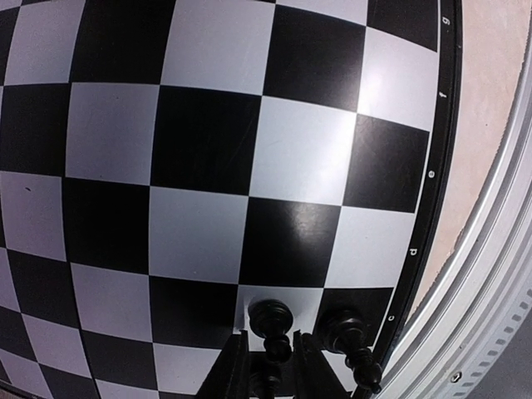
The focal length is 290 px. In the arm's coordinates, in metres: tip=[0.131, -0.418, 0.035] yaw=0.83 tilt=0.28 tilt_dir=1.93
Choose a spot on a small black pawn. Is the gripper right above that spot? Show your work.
Small black pawn: at (270, 316)
Spot straight below the gripper: (270, 345)
Offset right in the picture ≈ 0.001 m
Offset up in the picture ≈ 0.009 m
Picture right, in the arm's axes = (cos(yaw), sin(yaw)) = (cos(0.83), sin(0.83)) = (0.675, 0.738)
Picture up, in the arm's axes = (-sin(yaw), cos(yaw)) = (-0.738, 0.675)
Move = offset right * picture right + offset up * picture up = 0.001 * (0.675, 0.738) + 0.009 * (-0.738, 0.675) = (-0.006, 0.007) m
Goal = tip + move = (0.131, -0.418) + (-0.006, 0.007) = (0.125, -0.411) m
Distance to move = sqrt((-0.006)^2 + 0.007^2) = 0.009 m
Lined up (within 0.02 m)? 0.009 < 0.02, so yes
